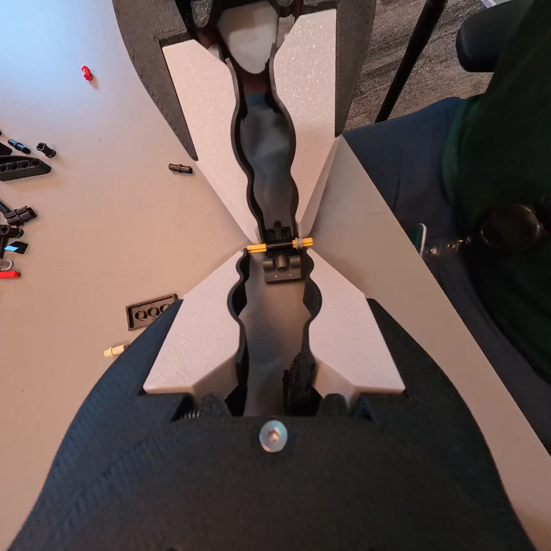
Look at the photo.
Q: Find the depth of the black connector located at (278,234).
A: The camera is 14.2 cm from the black connector located at (278,234).
Q: Estimate the camera's range to the black pin located at (180,168).
A: Roughly 16.6 cm from the viewpoint.
Q: Say which is more distant from the camera: the spot at (437,52) or the yellow axle located at (256,248).
A: The spot at (437,52) is more distant.
